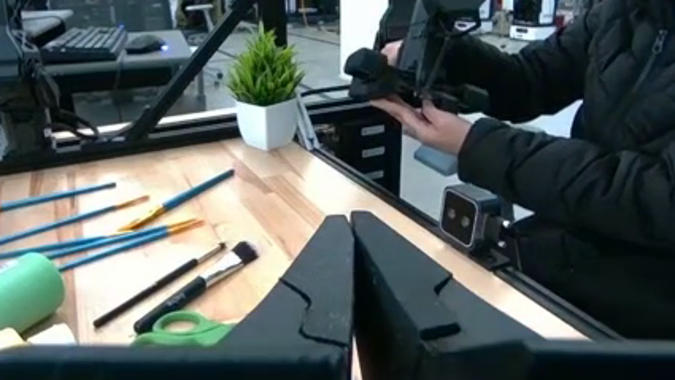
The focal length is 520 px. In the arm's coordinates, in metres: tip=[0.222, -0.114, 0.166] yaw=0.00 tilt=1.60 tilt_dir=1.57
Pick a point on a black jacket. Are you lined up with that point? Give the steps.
Black jacket: at (663, 196)
Going straight down, the gripper lands: below the picture
Offset right in the picture ≈ 0.293 m
Offset up in the picture ≈ 0.301 m
Picture right, in the arm's axes = (cos(yaw), sin(yaw)) = (cos(0.00), sin(0.00)) = (1.000, 0.000)
Picture up, in the arm's axes = (-sin(yaw), cos(yaw)) = (0.000, 1.000)
Move = offset right × picture right + offset up × picture up = 0.293 × (1.000, 0.000) + 0.301 × (0.000, 1.000) = (0.293, 0.301) m
Goal = tip + move = (0.222, -0.114) + (0.293, 0.301) = (0.515, 0.187) m
Length of the move = √(0.293² + 0.301²) = 0.420 m
Lined up (within 0.02 m)? 0.420 ≥ 0.02, so no
